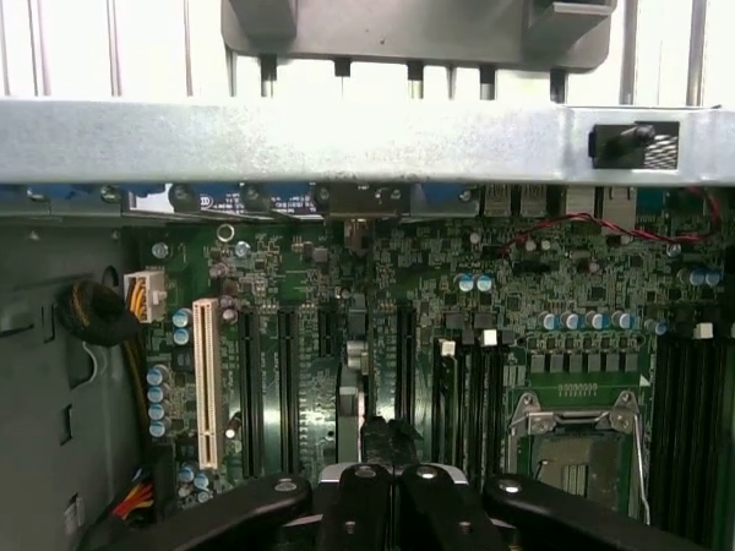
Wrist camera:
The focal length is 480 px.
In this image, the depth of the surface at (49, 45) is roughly 25.4 cm.
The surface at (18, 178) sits 9.5 cm from the camera.
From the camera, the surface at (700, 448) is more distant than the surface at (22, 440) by 10.4 cm.
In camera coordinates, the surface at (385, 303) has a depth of 25.3 cm.
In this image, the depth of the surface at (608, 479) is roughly 26.7 cm.
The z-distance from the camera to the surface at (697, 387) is 26.4 cm.
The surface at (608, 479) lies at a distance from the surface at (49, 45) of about 38.5 cm.
